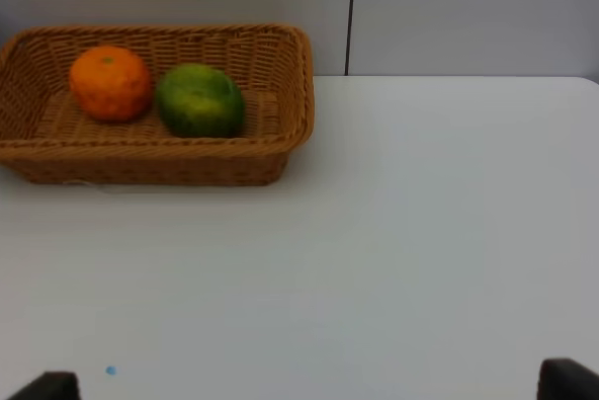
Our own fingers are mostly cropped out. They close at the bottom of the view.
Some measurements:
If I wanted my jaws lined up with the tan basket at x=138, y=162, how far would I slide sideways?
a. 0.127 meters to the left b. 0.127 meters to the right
a. 0.127 meters to the left
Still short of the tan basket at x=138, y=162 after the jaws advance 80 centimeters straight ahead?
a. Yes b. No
b. No
